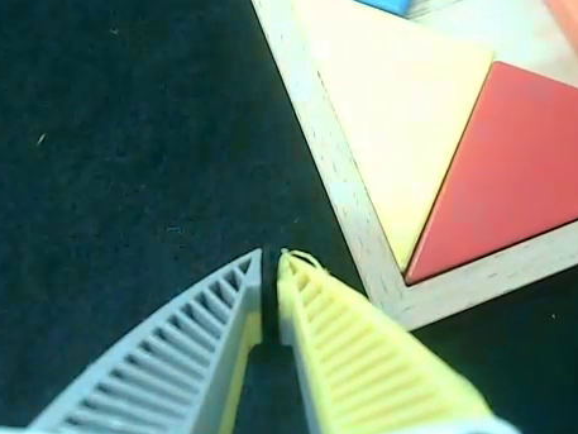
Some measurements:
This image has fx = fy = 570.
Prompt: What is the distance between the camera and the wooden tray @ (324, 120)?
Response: 16.8 cm.

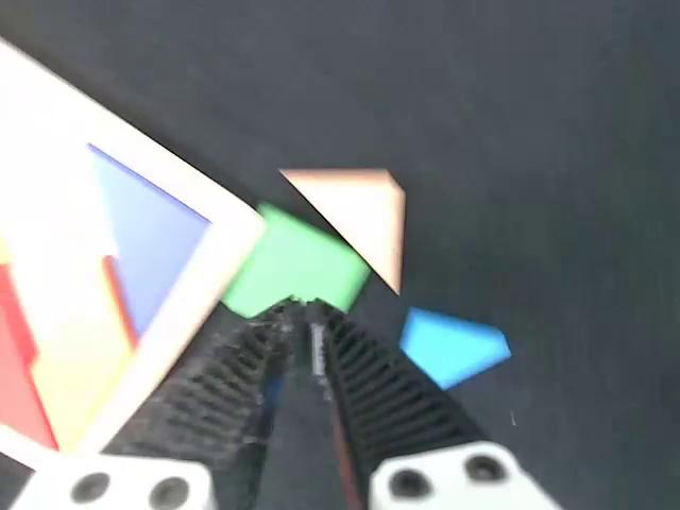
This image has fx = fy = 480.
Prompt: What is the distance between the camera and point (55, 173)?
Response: 15.2 cm.

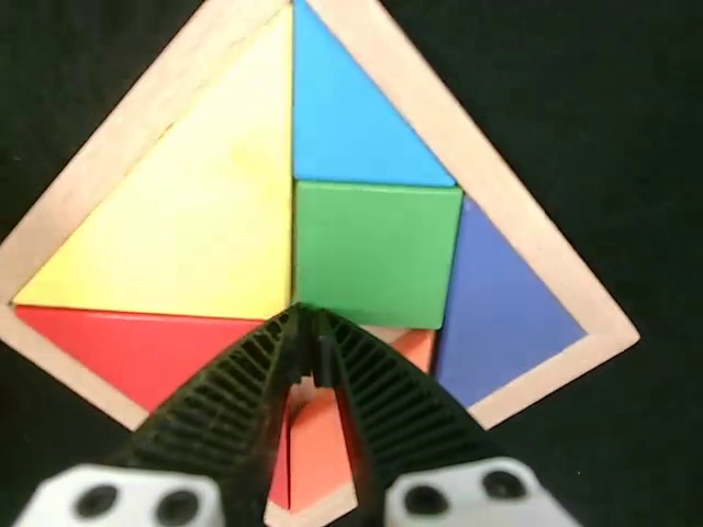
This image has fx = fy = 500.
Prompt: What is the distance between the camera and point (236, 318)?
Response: 13.5 cm.

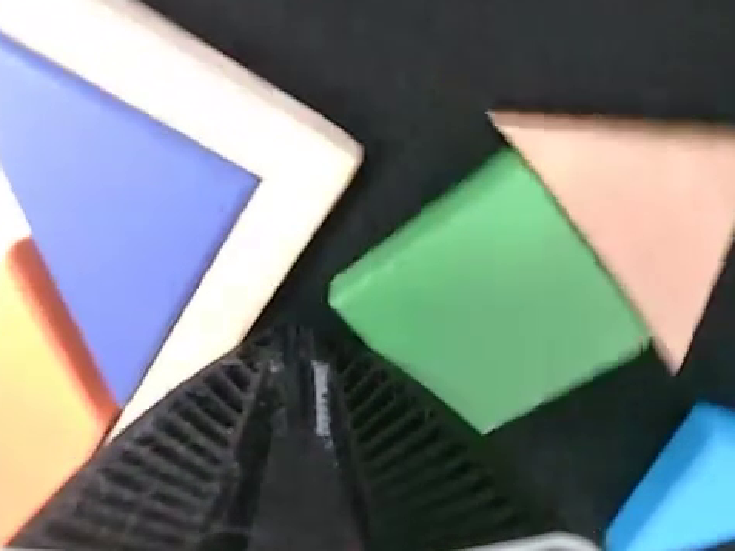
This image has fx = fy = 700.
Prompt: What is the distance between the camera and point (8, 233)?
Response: 11.2 cm.

